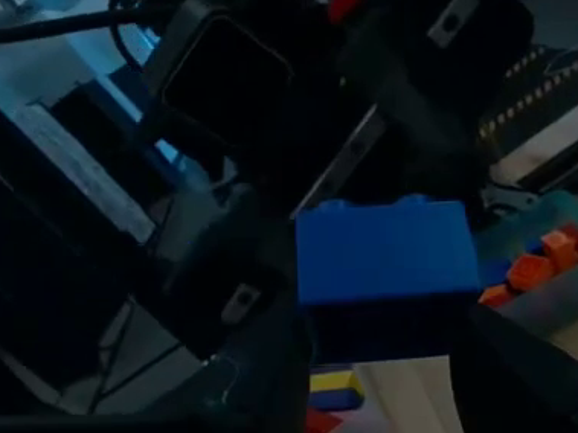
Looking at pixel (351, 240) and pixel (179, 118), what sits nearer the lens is pixel (351, 240).
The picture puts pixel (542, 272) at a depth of 0.465 m.
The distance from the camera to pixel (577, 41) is 2.810 m.
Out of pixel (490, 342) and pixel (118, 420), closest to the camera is pixel (118, 420).
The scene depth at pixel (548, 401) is 0.059 m.
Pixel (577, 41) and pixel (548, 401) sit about 3.396 m from each other.
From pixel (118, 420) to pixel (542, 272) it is 0.504 m.
